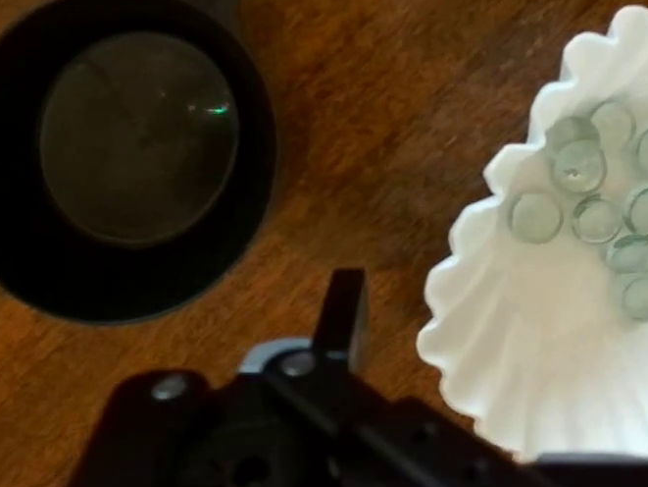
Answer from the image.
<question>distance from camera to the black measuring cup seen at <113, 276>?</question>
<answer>about 23.1 centimetres</answer>
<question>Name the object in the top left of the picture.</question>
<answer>A round black cup or pan.</answer>
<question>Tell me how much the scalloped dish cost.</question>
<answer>Can't tell from the photo.</answer>
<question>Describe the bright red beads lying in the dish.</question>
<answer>They're clear and pale greenish, not red.</answer>
